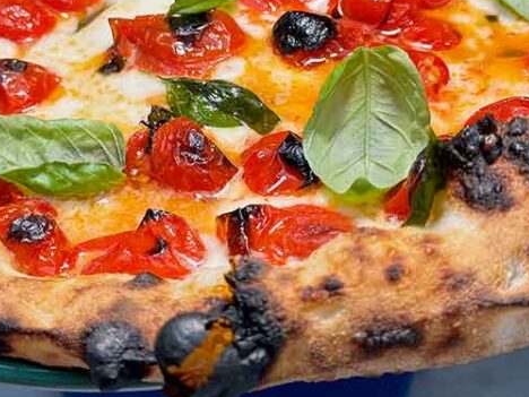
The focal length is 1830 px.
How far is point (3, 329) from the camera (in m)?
0.402
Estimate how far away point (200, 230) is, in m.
0.438
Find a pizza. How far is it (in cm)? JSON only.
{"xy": [232, 37], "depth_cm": 48.7}
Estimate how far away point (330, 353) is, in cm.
40.1
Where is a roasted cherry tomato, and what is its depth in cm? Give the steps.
Location: (174, 43)
Endpoints: (113, 46), (246, 39)
Apparent size = sqrt((246 - 113)**2 + (46 - 39)**2) = 133 px
Physical size ~ 3.5 cm
Depth = focal length * physical size / apparent size = 1830 * 3.5 / 133 = 48.2 cm
